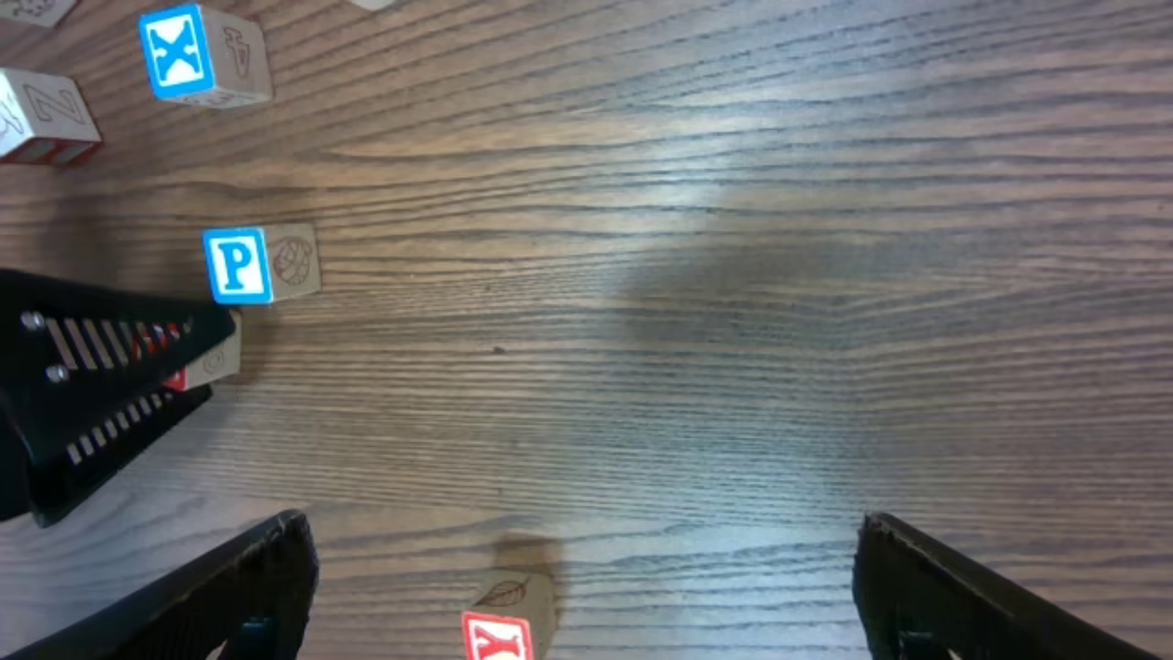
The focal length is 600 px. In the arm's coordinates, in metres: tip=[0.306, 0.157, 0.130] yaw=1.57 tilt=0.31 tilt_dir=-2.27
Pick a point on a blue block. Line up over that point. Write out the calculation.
Blue block: at (173, 35)
Where the gripper would land: (670, 338)
Offset right in the image ~ -0.185 m
Offset up in the image ~ 0.112 m
Image right, in the arm's axes = (cos(yaw), sin(yaw)) = (cos(1.57), sin(1.57)) = (0.001, 1.000)
Image up, in the arm's axes = (-sin(yaw), cos(yaw)) = (-1.000, 0.001)
Move = offset right * image right + offset up * image up = -0.185 * (0.001, 1.000) + 0.112 * (-1.000, 0.001) = (-0.112, -0.185) m
New position = tip + move = (0.306, 0.157) + (-0.112, -0.185) = (0.194, -0.028) m
Distance to move = sqrt((-0.112)**2 + (-0.185)**2) = 0.216 m
Already lined up (within 0.02 m)? 0.216 >= 0.02, so no
